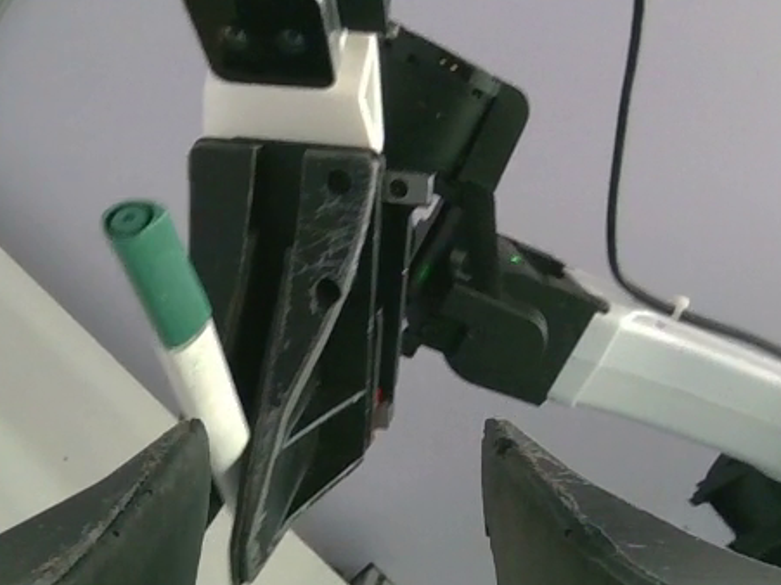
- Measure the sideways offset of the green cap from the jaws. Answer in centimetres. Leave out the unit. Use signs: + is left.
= +3.5
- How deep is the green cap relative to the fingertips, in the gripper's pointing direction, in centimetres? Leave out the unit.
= 1.7
